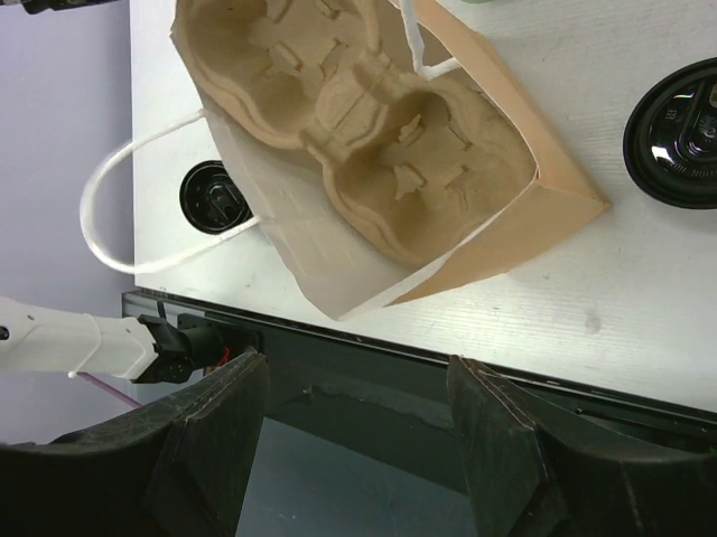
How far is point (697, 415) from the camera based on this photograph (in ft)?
1.110

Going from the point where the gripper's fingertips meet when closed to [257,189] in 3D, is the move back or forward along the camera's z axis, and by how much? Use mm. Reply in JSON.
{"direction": "forward", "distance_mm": 107}

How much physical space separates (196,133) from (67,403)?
547mm

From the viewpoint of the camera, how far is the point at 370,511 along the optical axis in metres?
0.556

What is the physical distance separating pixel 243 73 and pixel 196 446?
0.723 feet

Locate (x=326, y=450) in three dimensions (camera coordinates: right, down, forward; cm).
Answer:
(-4.0, 24.6, 58.9)

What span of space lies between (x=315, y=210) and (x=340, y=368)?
1.095 feet

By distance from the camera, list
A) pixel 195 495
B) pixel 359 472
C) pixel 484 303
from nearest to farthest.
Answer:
pixel 195 495 → pixel 484 303 → pixel 359 472

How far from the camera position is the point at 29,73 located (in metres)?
0.701

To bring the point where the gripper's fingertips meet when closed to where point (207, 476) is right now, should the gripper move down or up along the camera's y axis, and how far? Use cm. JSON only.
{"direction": "down", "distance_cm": 2.2}

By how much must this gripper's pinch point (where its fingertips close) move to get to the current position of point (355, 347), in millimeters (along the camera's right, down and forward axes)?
(2, 80, 391)

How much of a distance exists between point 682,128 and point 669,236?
126 millimetres

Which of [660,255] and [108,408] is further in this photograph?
[108,408]

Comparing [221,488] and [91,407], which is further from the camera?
[91,407]

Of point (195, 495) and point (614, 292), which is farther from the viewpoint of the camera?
point (614, 292)

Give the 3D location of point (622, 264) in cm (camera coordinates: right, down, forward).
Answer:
(22.5, -0.2, 36.9)

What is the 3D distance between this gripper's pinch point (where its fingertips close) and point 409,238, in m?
0.137

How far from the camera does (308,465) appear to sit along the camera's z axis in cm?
61.1

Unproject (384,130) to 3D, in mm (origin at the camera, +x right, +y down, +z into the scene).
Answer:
(15, -73, 236)

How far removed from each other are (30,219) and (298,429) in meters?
0.563

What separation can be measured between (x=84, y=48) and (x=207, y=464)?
911 millimetres

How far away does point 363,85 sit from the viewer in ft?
0.717

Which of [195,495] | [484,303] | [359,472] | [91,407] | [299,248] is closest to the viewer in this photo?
[195,495]

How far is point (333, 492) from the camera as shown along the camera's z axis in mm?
590

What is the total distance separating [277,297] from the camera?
61.0cm

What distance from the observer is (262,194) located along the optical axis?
0.256 metres

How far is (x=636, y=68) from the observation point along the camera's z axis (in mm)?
348
